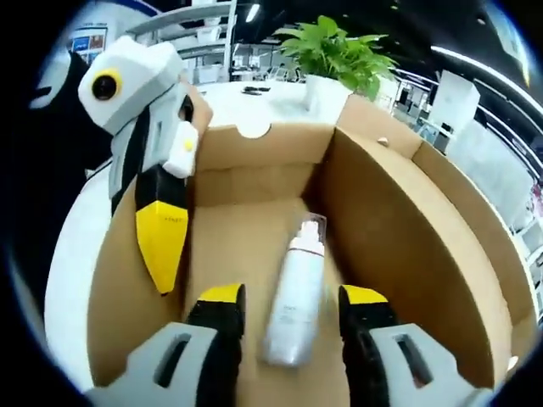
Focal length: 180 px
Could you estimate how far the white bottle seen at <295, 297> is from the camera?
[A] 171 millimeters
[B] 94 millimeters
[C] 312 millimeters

[B] 94 millimeters

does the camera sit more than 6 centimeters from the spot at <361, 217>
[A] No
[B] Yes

[B] Yes

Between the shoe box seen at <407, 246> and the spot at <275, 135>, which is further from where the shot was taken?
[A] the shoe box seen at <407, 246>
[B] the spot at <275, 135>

[B] the spot at <275, 135>

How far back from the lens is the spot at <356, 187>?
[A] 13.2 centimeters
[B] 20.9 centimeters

[A] 13.2 centimeters

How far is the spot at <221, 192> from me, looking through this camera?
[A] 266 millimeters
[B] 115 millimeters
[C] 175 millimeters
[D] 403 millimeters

[C] 175 millimeters

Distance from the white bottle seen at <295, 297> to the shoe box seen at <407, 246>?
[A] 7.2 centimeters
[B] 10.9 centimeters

[A] 7.2 centimeters

